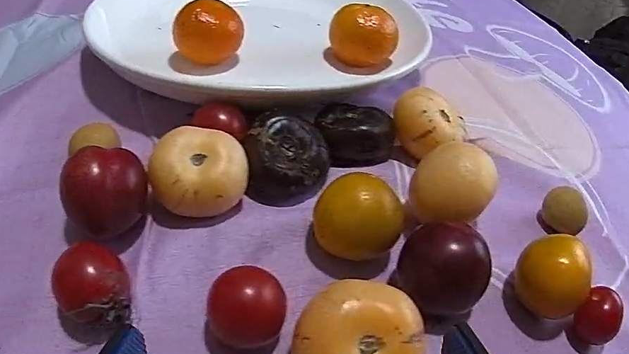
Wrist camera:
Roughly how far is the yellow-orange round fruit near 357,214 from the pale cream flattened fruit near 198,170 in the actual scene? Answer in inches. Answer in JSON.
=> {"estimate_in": 2.8}
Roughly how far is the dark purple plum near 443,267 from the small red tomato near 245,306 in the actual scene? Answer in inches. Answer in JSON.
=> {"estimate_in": 3.0}
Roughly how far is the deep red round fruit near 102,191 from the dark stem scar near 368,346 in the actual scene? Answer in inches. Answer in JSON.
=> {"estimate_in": 4.7}
